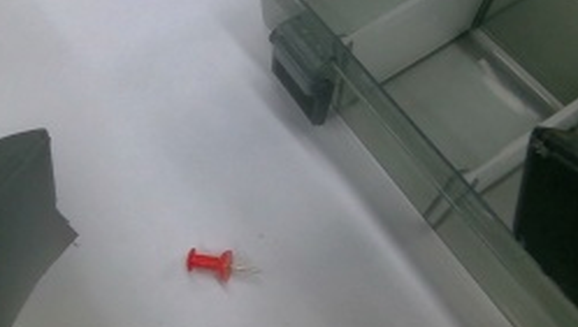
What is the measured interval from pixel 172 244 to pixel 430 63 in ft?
0.360

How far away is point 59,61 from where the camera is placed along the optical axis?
188mm

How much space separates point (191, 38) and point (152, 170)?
0.182 feet

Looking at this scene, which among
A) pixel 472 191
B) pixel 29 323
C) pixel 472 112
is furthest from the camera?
pixel 472 112

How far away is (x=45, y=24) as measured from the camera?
7.69 inches

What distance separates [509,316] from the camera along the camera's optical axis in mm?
147

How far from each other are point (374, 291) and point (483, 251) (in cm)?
3.6

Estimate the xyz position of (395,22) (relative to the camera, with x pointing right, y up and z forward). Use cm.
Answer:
(3.1, 4.1, 14.7)

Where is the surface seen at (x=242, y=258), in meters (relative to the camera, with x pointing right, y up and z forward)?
(-0.015, -0.029, 0.159)

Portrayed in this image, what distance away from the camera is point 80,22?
195 millimetres

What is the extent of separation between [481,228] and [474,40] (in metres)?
0.087

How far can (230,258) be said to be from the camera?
15.8 centimetres

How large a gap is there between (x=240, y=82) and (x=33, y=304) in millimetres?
101

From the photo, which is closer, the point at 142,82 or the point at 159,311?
the point at 159,311

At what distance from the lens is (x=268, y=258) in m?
0.159

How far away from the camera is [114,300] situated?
15.5 cm

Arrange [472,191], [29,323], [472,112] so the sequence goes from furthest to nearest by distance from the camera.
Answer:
[472,112] → [29,323] → [472,191]

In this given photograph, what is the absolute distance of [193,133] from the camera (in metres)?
0.175

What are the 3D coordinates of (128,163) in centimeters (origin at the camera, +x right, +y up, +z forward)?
(-5.6, 0.0, 17.1)

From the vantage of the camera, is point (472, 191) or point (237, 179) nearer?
point (472, 191)

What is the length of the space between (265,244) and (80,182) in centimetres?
6.8

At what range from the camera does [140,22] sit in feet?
0.638

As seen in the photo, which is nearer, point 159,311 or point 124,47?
point 159,311
